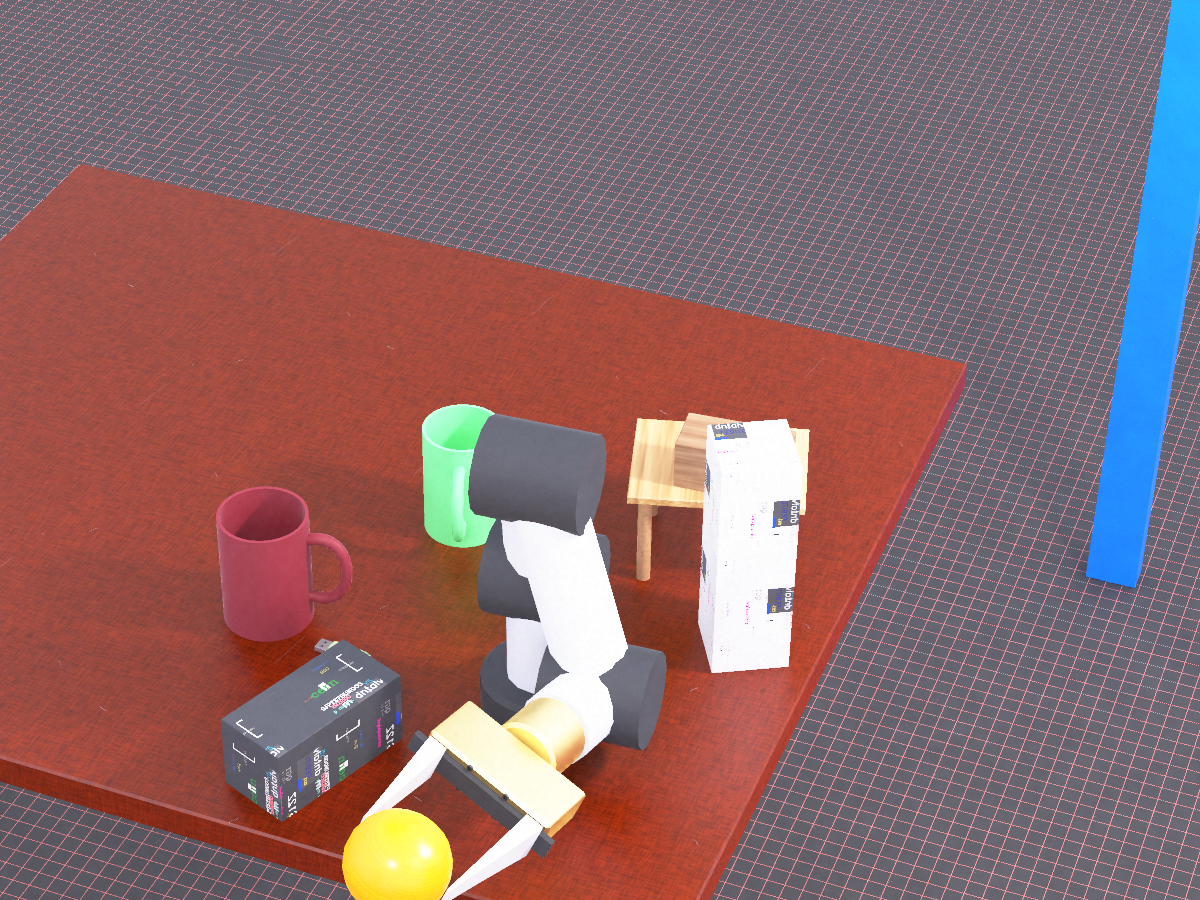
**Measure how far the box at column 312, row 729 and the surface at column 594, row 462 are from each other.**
about 0.30 metres

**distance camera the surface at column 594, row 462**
about 2.17 metres

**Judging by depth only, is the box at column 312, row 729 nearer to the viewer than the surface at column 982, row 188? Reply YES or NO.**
YES

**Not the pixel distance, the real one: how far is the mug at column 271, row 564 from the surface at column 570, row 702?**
about 0.32 metres

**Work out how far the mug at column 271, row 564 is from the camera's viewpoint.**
about 2.35 metres

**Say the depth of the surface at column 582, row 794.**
about 2.13 metres

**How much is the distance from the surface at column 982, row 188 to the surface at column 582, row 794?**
about 2.47 metres

